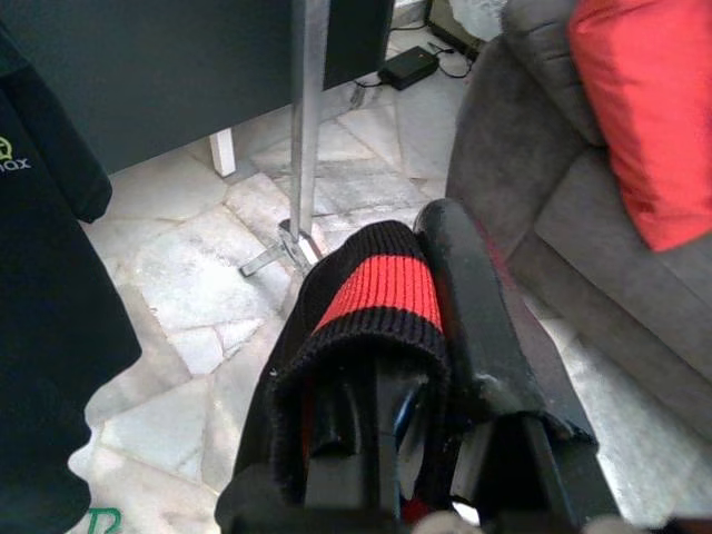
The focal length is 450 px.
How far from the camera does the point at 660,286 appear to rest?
0.619 meters

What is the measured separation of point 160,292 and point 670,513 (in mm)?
970

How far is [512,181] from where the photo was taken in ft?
2.477

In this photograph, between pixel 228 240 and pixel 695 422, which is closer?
pixel 695 422

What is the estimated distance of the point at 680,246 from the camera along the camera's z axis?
0.577 m

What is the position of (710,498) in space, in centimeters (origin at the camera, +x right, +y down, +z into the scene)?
(59.6, 40.1, 75.5)

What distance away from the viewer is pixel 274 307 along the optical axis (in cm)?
87.3

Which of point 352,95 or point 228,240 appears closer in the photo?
point 228,240

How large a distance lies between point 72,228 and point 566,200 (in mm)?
650

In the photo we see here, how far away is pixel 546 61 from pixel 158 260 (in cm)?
76.9

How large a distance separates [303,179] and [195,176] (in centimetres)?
63.4

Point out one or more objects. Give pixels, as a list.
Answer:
- red-striped collar [378, 295]

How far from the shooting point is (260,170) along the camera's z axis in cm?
107.5

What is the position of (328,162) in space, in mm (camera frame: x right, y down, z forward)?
(-67, -240, 1104)

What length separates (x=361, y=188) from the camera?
1.068 m

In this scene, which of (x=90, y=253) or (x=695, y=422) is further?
(x=695, y=422)

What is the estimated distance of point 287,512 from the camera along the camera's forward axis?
5.9 centimetres

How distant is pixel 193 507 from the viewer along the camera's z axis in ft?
2.195
